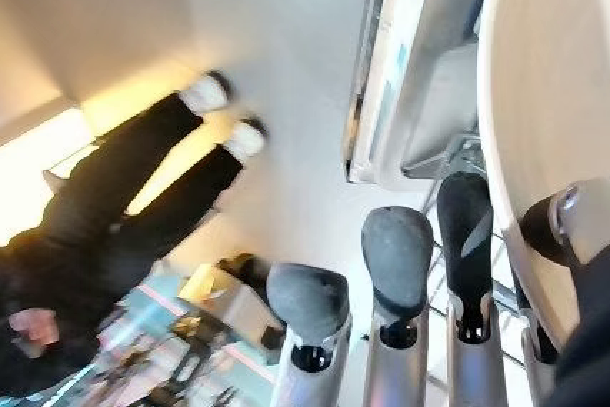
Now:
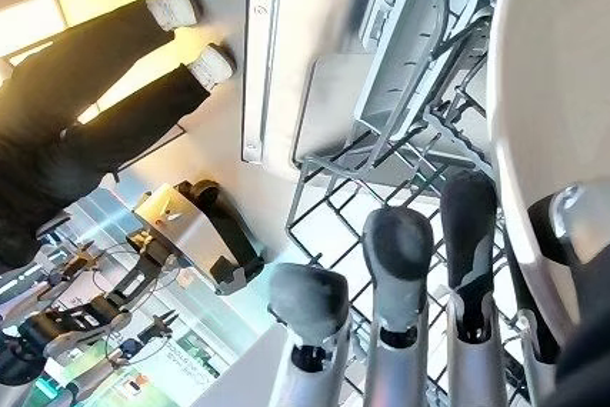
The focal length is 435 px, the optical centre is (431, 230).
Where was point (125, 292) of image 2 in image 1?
[179, 378]
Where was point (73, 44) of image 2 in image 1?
[117, 143]
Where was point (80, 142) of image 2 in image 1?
[132, 233]
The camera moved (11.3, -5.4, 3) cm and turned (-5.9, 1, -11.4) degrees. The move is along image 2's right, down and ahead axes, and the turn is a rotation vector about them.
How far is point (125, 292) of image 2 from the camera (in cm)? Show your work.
Match in image 1: (179, 378)
Lens distortion: small
Without the rotation = (179, 378) rotated by (5.9, -1, 11.4) degrees = (155, 279)
Disparity in x = 155 - 125 = 30 px
Pixels from centre = 155 - 431 = -276 px
Depth = (focal length * move right - pixels from centre * move ahead) / disparity = (435 * 11.3 - (-276) * 3) / 30 = (4915.5 - (-828)) / 30 = 5743.5 / 30 = 191.4 cm
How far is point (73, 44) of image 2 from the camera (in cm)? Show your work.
Match in image 1: (117, 143)
Lens distortion: small
Without the rotation = (117, 143) rotated by (5.9, -1, 11.4) degrees = (123, 29)
Disparity in x = 123 - 73 = 50 px
Pixels from centre = 123 - 431 = -308 px
Depth = (focal length * move right - pixels from centre * move ahead) / disparity = (435 * 11.3 - (-308) * 3) / 50 = (4915.5 - (-924)) / 50 = 5839.5 / 50 = 116.8 cm
